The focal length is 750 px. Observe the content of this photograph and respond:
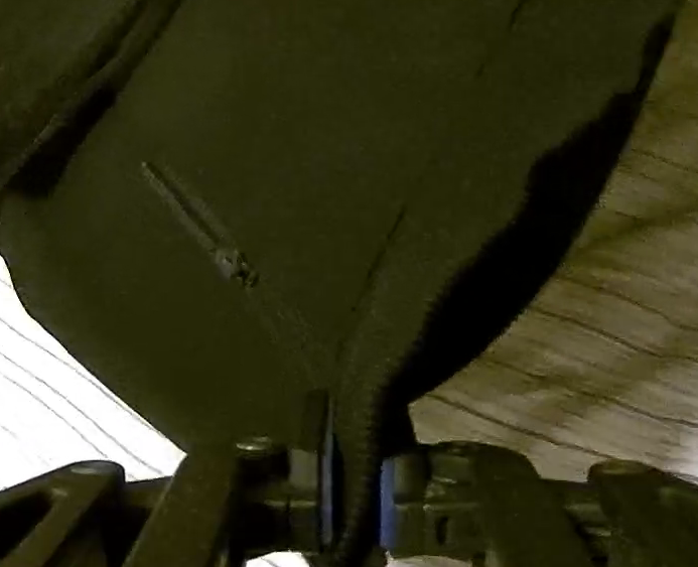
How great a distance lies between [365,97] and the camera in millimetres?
311

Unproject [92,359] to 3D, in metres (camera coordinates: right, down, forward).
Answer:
(-0.129, 0.039, 0.363)

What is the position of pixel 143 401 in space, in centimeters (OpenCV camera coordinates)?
(-9.6, 5.6, 34.2)

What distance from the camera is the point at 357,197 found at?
1.005 feet

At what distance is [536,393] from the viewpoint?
0.306 m

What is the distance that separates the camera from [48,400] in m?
0.367

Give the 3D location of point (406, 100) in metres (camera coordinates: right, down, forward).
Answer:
(0.024, -0.076, 0.307)

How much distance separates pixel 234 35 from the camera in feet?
1.270

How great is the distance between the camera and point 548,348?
30.7cm

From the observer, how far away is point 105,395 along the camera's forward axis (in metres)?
0.355

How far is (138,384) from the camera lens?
13.61 inches

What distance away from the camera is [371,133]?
1.014ft
